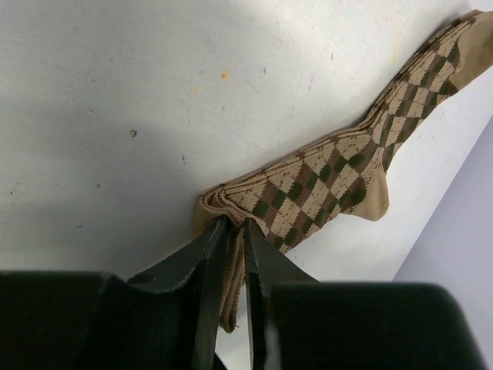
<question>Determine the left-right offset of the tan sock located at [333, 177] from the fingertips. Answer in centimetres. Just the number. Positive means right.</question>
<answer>6.4</answer>
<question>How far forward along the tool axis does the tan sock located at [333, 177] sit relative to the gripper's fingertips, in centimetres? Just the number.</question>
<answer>5.3</answer>
